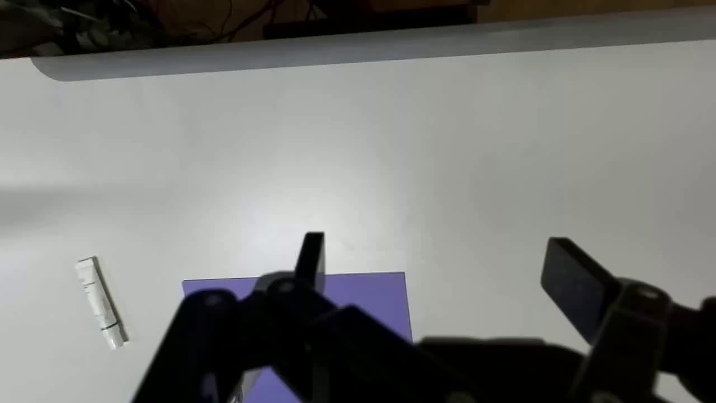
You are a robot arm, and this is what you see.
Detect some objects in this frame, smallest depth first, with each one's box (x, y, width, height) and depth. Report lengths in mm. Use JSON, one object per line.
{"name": "purple square mat", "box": [182, 273, 230, 130], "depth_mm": 554}
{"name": "white marker", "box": [76, 257, 48, 93], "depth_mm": 616}

